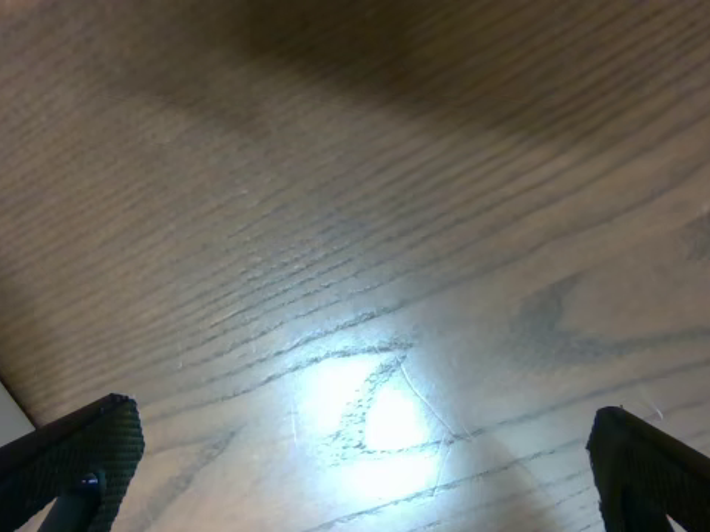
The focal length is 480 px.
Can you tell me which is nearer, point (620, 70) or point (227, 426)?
point (620, 70)

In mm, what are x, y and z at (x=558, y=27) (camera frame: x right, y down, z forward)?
(73, -86, 170)

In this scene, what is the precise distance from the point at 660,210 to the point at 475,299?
7.9cm

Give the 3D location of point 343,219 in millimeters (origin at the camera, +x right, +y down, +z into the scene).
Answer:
(-4, -18, 190)

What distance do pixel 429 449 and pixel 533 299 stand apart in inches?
3.20

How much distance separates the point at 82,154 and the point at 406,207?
0.418 feet

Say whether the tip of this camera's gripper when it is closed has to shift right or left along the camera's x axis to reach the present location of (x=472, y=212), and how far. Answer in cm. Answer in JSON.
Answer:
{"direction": "right", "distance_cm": 4.5}

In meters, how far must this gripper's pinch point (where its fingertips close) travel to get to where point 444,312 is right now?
0.110

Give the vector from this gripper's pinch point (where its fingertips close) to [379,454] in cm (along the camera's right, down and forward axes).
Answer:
(1.0, 5.0, 12.0)

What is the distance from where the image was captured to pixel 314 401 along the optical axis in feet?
0.686

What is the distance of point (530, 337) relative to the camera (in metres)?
0.200

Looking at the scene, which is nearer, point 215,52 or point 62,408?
point 215,52

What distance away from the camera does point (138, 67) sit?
0.178 meters

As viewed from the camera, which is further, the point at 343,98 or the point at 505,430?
the point at 505,430

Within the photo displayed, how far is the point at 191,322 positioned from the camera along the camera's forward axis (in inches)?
7.94

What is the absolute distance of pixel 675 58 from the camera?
17.1cm

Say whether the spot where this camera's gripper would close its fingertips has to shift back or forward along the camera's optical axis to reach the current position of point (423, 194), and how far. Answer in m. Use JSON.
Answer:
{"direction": "forward", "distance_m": 0.091}

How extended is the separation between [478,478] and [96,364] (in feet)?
0.578

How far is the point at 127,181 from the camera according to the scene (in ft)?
0.617

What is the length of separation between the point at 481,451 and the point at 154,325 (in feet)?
0.501

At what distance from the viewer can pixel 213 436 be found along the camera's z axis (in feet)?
0.705

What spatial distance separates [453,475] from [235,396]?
104mm

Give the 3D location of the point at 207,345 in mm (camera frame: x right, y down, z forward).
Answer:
(-62, 33, 204)

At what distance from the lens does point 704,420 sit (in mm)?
207

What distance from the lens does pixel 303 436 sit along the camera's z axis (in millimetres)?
214
